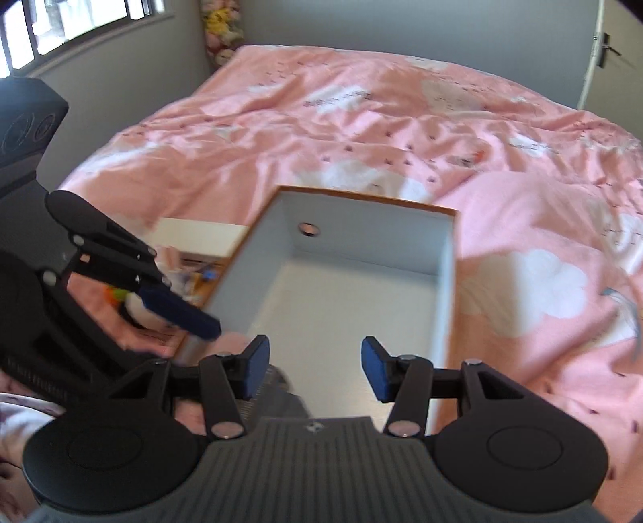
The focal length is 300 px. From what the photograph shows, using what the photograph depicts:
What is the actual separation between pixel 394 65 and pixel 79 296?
86.0cm

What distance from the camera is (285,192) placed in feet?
1.164

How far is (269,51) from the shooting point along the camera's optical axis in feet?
2.950

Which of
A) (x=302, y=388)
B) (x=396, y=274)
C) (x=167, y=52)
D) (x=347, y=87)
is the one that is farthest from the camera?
(x=167, y=52)

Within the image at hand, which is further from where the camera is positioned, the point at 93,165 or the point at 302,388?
the point at 93,165

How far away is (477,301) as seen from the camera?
29.0 cm

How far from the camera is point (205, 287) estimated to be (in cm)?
34.1

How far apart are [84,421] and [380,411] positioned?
0.947ft

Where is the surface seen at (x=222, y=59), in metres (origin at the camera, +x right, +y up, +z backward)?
(-0.594, 1.304, -1.482)

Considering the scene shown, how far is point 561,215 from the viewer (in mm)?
324

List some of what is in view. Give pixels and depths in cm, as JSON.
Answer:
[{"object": "pink patterned bedspread", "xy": [361, 133], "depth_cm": 55.2}]

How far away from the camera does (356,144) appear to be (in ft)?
1.658

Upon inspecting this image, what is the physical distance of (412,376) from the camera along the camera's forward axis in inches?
3.13

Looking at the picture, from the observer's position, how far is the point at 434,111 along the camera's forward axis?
0.636 metres

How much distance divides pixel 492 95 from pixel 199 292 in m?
0.886

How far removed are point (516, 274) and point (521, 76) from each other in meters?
1.352

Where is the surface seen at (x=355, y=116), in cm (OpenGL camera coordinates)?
(8.3, 33.0, -59.2)
